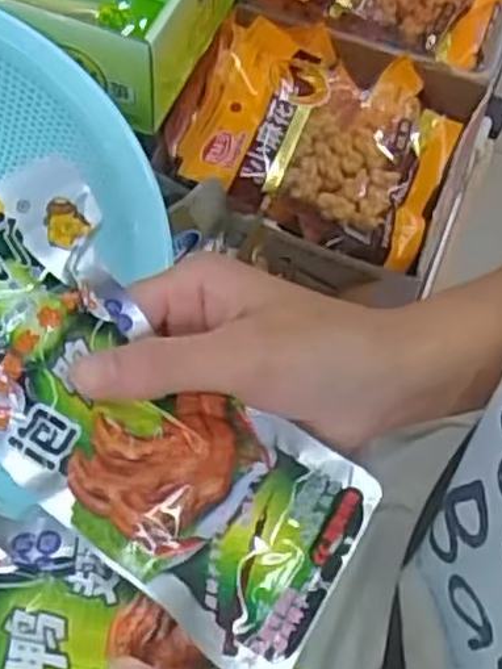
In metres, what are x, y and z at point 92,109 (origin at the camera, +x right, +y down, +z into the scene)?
(-0.081, -0.116, 0.417)

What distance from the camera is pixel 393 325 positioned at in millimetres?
319

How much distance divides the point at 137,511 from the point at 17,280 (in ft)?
0.293

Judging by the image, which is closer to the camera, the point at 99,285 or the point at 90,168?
the point at 99,285

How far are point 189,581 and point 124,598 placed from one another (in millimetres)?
22

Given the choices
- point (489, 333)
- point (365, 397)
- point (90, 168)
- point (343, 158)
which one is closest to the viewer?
point (365, 397)

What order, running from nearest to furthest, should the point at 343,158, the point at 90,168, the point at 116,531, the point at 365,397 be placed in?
the point at 116,531 → the point at 365,397 → the point at 90,168 → the point at 343,158

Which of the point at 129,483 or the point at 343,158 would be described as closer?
the point at 129,483

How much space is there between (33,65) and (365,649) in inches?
13.30

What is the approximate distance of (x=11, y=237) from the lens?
0.286m

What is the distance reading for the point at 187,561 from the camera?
0.284 meters

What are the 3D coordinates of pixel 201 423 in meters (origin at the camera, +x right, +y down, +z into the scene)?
(-0.018, 0.031, 0.299)

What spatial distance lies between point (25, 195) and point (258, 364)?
101 millimetres

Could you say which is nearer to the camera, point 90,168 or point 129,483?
point 129,483

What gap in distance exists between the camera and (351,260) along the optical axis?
51.9cm

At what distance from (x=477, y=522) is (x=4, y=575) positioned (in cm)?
16.2

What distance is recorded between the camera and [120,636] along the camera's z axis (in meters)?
0.280

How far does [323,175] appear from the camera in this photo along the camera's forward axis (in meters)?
0.524

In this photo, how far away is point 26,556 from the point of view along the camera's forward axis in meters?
0.275

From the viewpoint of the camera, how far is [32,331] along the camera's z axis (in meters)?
0.279

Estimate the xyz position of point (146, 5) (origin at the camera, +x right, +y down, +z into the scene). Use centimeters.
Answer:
(-5.9, -18.6, 45.4)

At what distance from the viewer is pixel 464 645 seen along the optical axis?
1.045ft

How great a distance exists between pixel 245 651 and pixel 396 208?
322 millimetres
